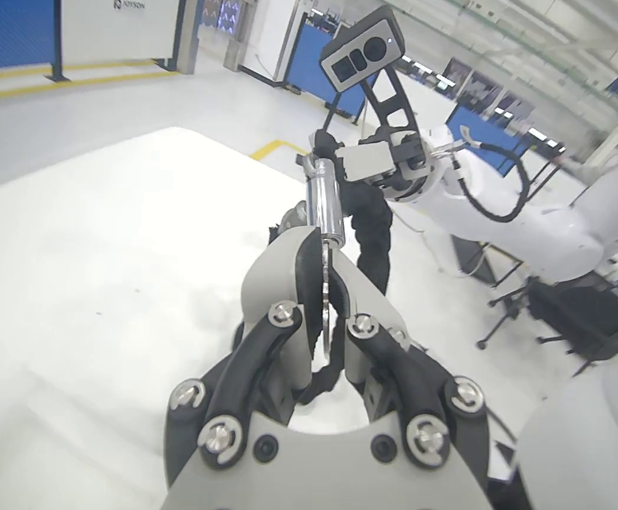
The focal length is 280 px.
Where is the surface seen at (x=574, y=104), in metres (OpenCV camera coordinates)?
(3.685, -2.089, 3.464)

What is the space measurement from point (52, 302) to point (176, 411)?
0.316 m

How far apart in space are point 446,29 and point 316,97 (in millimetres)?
1950

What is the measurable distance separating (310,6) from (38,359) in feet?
14.650

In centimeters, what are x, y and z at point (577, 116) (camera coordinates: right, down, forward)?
(373.7, -193.0, 348.6)

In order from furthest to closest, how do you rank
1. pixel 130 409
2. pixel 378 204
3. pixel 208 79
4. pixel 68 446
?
pixel 208 79 → pixel 130 409 → pixel 68 446 → pixel 378 204

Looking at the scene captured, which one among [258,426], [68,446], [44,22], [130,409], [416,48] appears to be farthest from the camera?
[416,48]

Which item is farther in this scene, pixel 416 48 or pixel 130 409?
pixel 416 48

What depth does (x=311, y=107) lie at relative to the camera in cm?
368.1

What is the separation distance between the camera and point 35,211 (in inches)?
13.93

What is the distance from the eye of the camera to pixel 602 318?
126.3 cm

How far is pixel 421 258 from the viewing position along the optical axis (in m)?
2.226

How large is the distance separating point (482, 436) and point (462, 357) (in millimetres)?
1816

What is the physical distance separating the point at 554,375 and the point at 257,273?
2358 millimetres

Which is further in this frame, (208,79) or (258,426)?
(208,79)

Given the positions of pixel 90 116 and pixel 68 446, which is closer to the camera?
pixel 68 446

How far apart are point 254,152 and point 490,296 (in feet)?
7.082

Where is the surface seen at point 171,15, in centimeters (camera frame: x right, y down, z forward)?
(-130.8, -225.3, 251.5)

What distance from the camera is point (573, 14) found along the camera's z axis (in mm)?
2947

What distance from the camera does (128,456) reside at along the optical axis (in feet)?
0.733

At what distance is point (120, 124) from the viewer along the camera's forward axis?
6.072 ft

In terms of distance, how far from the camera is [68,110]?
1.753 metres

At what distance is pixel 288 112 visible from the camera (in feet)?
10.575
